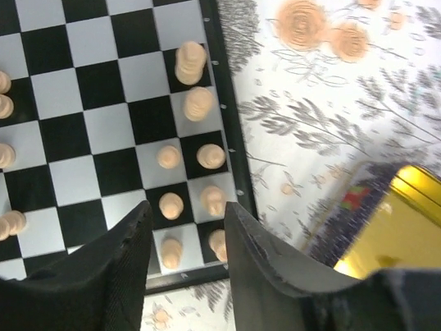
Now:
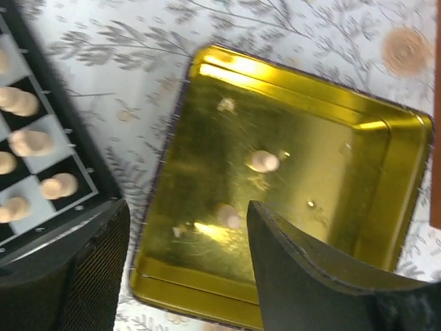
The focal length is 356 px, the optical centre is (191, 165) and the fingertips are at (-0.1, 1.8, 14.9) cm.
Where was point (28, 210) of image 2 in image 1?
[179, 254]
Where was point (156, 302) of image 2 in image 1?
out of view
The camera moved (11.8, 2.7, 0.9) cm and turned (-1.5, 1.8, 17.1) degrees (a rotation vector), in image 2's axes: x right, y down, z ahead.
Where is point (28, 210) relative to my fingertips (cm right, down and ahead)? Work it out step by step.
In image 1: (179, 254)
Lens distortion: small
Without the rotation = (179, 254) rotated by (1.5, -1.8, -17.1) degrees = (193, 246)
Parallax in x = 193 − 28 = 165 px
Pixels from centre = 193 − 191 = 2 px
Depth = (focal length × move right − pixels from centre × move ahead) ÷ parallax = (356 × 11.8 − 2 × 0.9) ÷ 165 = (4200.8 − 1.8) ÷ 165 = 4199 ÷ 165 = 25.4 cm
Right of the camera = (x − centre x) × depth ÷ focal length = (28 − 191) × 25.4 ÷ 356 = -11.6 cm
Down from the camera = (y − centre y) × depth ÷ focal length = (210 − 165) × 25.4 ÷ 356 = 3.2 cm
From the fingertips = (right, down, depth) − fingertips = (-11.6, 3.2, 25.4) − (-0.1, 1.8, 14.9) = (-11.5, 1.4, 10.5) cm
Would closing now pinch that exact spot? no
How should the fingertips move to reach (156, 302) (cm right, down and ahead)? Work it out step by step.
In image 1: out of view, so can't triangulate
Depth ≈ 22.3 cm
Right of the camera = (x − centre x) × depth ÷ focal length = (156 − 191) × 22.3 ÷ 356 = -2.2 cm
Down from the camera = (y − centre y) × depth ÷ focal length = (302 − 165) × 22.3 ÷ 356 = 8.6 cm
From the fingertips = (right, down, depth) − fingertips = (-2.2, 8.6, 22.3) − (-0.1, 1.8, 14.9) = (-2.1, 6.8, 7.4) cm
Would closing now pinch that exact spot? no
